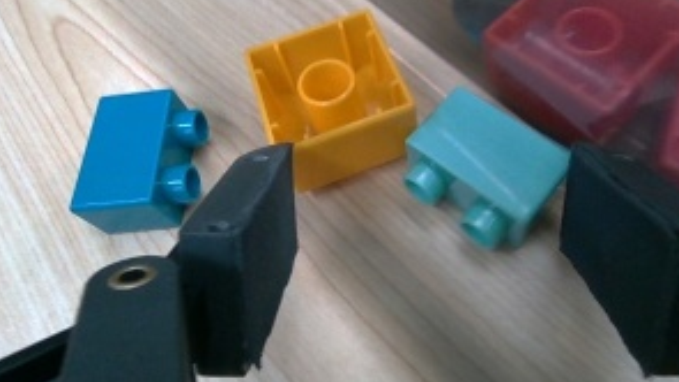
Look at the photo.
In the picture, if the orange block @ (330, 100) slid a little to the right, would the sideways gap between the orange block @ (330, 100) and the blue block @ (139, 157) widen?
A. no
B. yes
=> B
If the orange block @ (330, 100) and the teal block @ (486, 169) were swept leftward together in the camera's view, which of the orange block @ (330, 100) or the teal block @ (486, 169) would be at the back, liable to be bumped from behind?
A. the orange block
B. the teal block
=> B
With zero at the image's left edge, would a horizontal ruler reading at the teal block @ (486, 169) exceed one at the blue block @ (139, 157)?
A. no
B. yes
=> B
